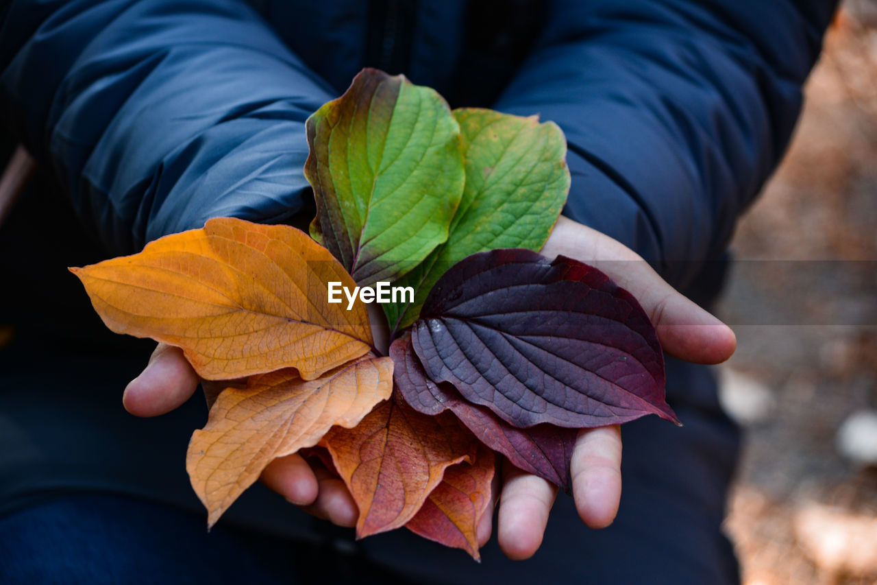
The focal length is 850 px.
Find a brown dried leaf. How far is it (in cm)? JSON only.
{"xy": [277, 423], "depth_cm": 23.6}
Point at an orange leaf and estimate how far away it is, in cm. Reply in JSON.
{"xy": [233, 300], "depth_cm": 25.1}
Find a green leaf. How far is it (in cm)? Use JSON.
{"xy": [495, 196], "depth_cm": 29.0}
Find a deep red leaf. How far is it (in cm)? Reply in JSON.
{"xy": [540, 341], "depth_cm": 26.4}
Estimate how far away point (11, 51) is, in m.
0.327
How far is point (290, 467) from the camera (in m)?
0.239
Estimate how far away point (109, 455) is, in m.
0.333
